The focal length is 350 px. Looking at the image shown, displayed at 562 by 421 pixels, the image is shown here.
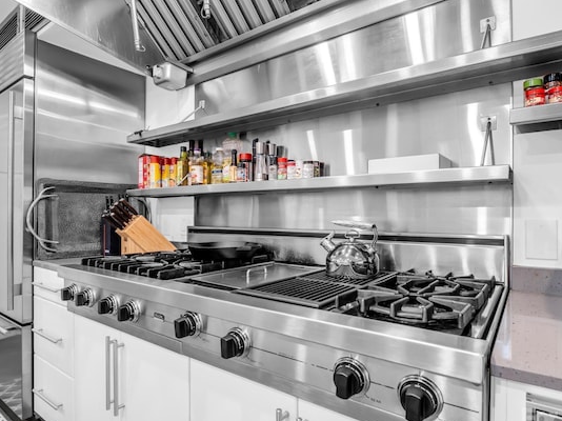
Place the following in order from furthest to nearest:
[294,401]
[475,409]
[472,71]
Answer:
[472,71]
[294,401]
[475,409]

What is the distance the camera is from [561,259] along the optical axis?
1.14 m

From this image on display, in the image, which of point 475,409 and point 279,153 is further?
point 279,153

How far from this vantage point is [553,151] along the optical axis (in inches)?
45.8

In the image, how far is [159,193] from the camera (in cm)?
204

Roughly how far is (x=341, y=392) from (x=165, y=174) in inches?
67.4

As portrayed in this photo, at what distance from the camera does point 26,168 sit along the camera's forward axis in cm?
203

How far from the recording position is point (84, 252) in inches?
85.6

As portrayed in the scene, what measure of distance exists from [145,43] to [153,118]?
497mm

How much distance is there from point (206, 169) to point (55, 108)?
3.33 ft

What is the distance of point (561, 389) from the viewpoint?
591mm

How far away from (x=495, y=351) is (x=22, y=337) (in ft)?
7.53

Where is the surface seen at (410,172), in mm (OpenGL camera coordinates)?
(450, 132, -1205)

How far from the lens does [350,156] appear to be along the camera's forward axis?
160 cm

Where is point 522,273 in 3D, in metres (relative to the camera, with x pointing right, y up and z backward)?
(0.84, -0.22, -1.19)

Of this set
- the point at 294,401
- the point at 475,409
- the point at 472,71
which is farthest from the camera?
the point at 472,71

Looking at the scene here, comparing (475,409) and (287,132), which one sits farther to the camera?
(287,132)

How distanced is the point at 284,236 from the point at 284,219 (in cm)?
9

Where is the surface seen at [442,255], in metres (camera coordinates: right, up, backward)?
(0.62, -0.17, -1.33)

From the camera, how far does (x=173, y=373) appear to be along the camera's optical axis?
118 cm

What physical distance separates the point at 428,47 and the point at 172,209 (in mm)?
1733

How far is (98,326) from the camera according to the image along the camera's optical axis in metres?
1.48

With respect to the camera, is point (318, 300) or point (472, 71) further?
point (472, 71)
